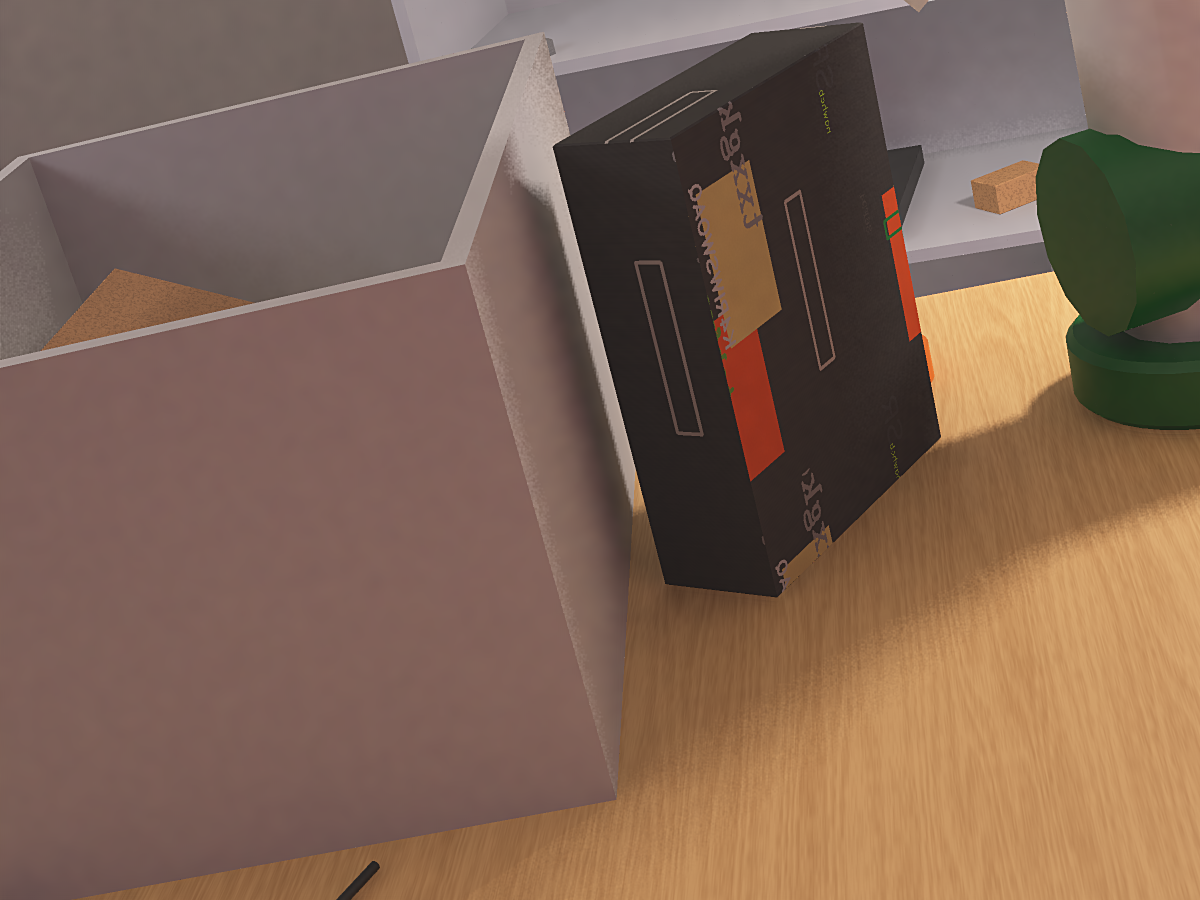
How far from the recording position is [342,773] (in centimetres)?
73.2

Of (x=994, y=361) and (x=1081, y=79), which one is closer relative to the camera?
(x=1081, y=79)

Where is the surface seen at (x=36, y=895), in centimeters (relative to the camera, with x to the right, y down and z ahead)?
(-22.4, 17.7, 76.0)

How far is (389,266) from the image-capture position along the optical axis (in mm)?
1060

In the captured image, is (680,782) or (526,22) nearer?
(680,782)

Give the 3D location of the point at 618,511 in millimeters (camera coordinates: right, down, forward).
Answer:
(9, 29, 912)

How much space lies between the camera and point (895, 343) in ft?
3.01

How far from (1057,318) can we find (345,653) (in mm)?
520

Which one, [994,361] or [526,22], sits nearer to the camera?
[994,361]

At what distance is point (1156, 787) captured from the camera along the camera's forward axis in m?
0.66

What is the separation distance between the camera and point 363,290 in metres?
0.65

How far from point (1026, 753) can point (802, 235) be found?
0.867 ft

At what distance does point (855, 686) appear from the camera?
0.76 meters

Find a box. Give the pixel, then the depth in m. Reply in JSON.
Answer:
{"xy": [754, 303], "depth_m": 0.820}

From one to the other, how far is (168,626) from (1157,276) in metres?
0.47

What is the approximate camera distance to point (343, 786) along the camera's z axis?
0.73 meters

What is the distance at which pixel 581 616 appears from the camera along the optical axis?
0.74 meters

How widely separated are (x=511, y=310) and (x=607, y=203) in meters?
0.10
